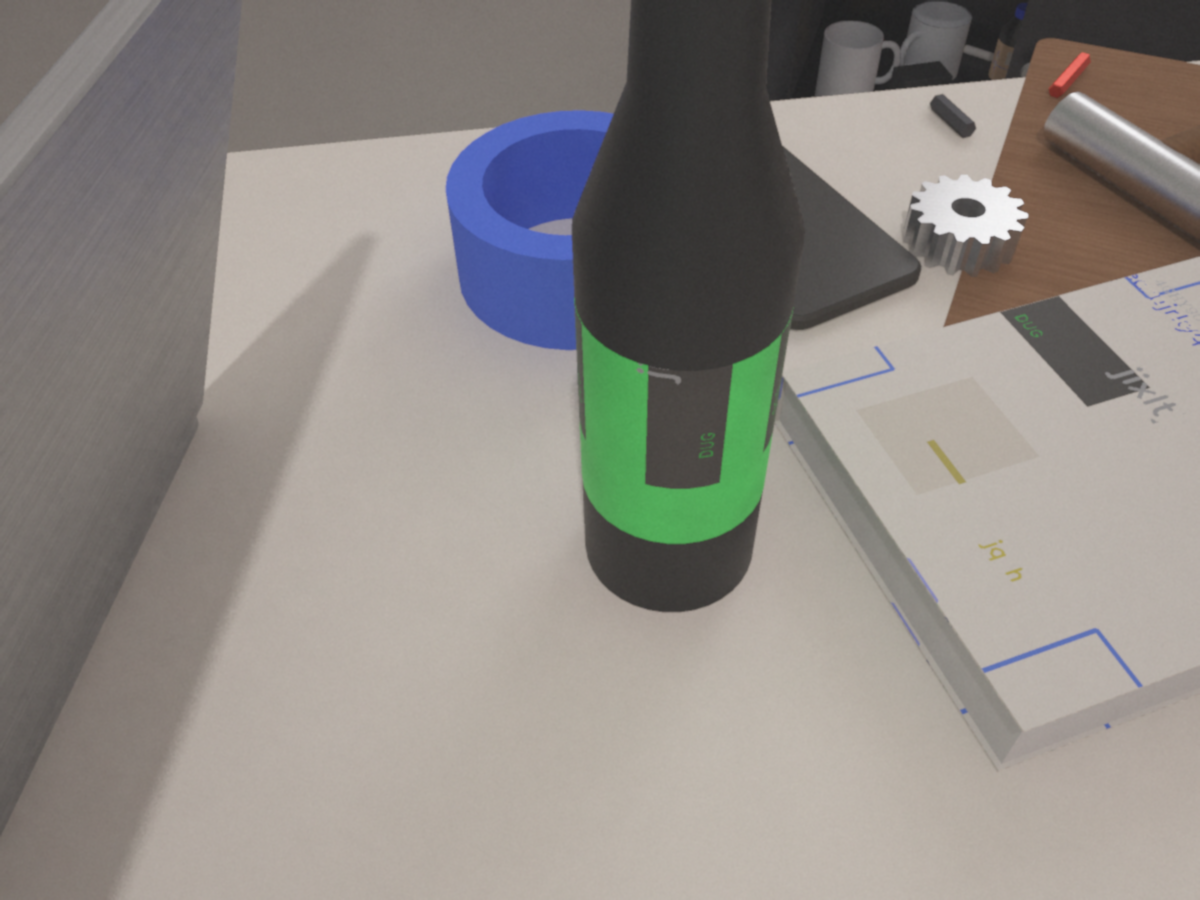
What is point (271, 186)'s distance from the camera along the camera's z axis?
0.519m

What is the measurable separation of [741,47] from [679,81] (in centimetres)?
1.4

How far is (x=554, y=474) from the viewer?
1.292 ft

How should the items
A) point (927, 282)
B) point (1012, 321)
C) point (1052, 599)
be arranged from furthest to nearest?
point (927, 282) > point (1012, 321) > point (1052, 599)

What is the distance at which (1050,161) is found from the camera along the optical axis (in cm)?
52.2

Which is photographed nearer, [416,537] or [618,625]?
[618,625]

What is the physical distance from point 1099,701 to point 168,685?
0.286 meters

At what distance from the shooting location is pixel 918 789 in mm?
311

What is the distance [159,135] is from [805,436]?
24.0 centimetres

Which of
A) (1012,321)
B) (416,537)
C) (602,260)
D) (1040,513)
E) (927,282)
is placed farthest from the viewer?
(927,282)

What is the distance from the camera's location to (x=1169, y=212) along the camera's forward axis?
1.563 ft

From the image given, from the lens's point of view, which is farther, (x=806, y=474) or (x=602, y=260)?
(x=806, y=474)

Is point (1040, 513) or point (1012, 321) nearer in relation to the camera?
point (1040, 513)

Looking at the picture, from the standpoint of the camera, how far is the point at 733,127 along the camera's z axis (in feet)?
0.756

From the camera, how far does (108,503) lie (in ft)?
1.022

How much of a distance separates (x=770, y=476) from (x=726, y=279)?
0.514 feet

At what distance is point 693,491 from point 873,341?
0.562 ft

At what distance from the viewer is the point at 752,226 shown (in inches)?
9.58

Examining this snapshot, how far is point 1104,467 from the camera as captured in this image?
1.168 ft

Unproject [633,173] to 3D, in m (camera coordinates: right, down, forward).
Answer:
(0.008, -0.064, 0.239)

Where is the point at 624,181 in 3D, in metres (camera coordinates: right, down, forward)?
(0.006, -0.062, 0.242)

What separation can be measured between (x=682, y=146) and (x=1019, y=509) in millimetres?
187

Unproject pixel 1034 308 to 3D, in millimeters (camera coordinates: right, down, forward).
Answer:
(171, -56, 410)
